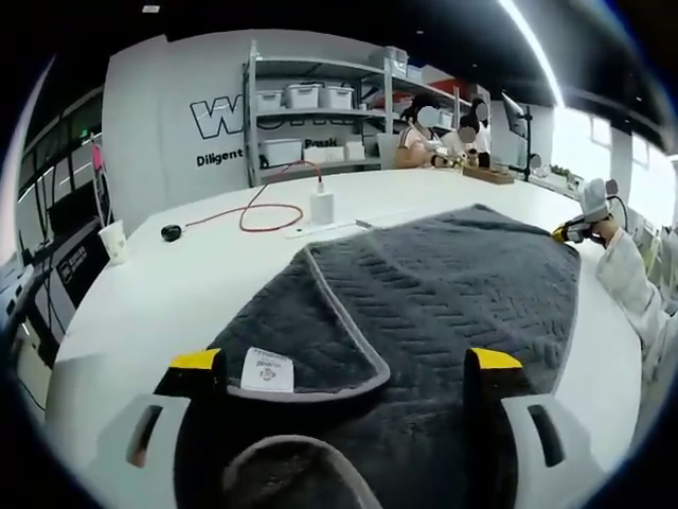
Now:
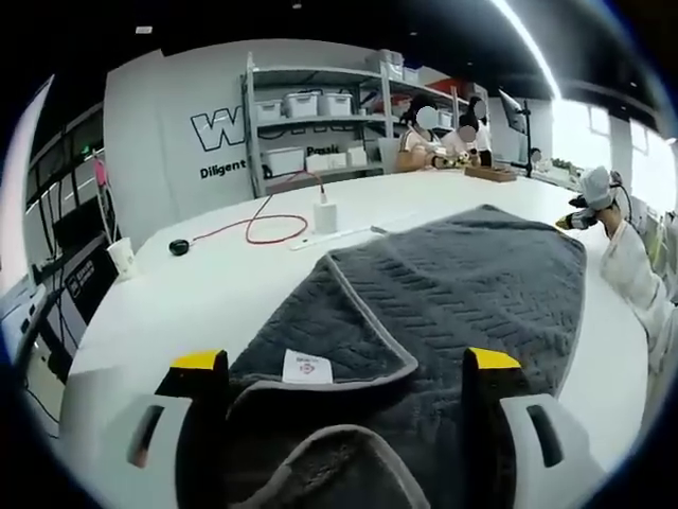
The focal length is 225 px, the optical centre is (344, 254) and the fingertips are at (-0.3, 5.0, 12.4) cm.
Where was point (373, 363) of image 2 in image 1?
[341, 366]
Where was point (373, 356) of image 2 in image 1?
[342, 359]
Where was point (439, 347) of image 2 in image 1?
[417, 352]
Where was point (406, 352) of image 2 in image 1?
[378, 357]
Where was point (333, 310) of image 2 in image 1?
[305, 305]
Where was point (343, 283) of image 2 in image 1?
[318, 278]
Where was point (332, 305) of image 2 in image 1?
[304, 301]
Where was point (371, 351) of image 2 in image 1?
[341, 353]
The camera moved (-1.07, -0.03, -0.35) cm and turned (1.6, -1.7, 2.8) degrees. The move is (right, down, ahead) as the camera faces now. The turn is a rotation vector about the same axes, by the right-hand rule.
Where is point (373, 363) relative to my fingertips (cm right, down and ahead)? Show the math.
In image 1: (341, 366)
Lens distortion: too large to triangulate
Estimated depth ≈ 15.6 cm
Right of the camera ≈ 2.2 cm
Down from the camera ≈ 8.2 cm
From the fingertips = (right, down, depth) - fingertips = (2.2, 8.2, 15.6) - (-0.3, 5.0, 12.4) = (2.5, 3.2, 3.2) cm
Between the fingers? no
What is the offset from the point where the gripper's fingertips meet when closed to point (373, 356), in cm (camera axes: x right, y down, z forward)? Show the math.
In image 1: (342, 359)
Lens distortion: too large to triangulate
Estimated depth ≈ 16.0 cm
Right of the camera ≈ 2.3 cm
Down from the camera ≈ 7.9 cm
From the fingertips = (right, down, depth) - fingertips = (2.3, 7.9, 16.0) - (-0.3, 5.0, 12.4) = (2.6, 2.9, 3.6) cm
Between the fingers? no
